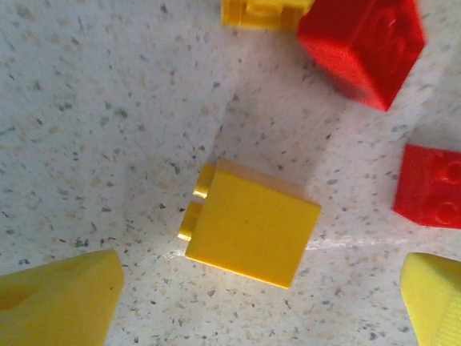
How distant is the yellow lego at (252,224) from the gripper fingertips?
1.5 cm.
